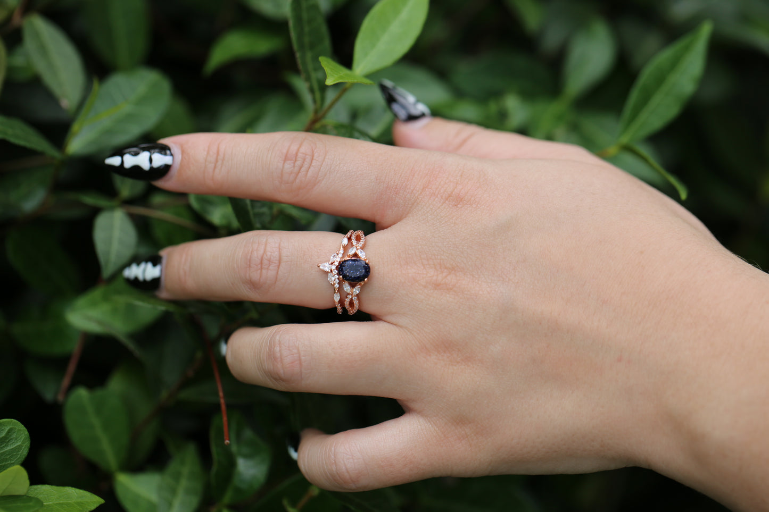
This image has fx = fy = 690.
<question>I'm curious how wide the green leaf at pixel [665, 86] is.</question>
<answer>Best guess: 1.5 cm.</answer>
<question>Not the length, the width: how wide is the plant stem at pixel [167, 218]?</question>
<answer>Probably around 0.2 cm.</answer>
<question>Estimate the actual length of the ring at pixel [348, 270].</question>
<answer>It measures roughly 1.9 cm.</answer>
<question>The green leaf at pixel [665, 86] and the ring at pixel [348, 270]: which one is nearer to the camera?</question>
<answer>It's the ring.</answer>
